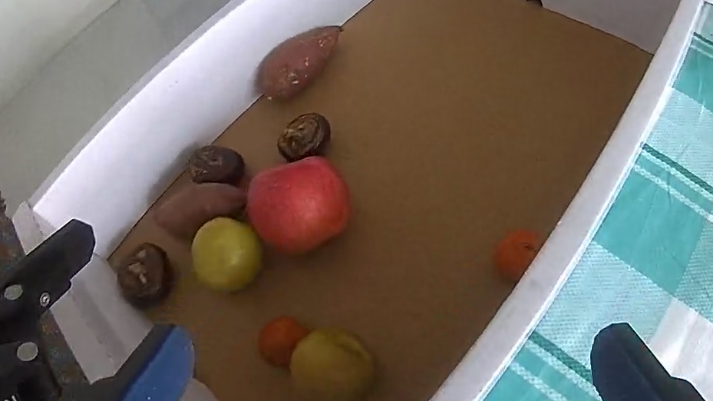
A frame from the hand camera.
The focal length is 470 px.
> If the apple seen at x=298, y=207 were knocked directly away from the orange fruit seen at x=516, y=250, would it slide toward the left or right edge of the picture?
left
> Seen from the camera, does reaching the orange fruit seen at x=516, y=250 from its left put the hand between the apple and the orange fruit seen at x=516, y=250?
yes
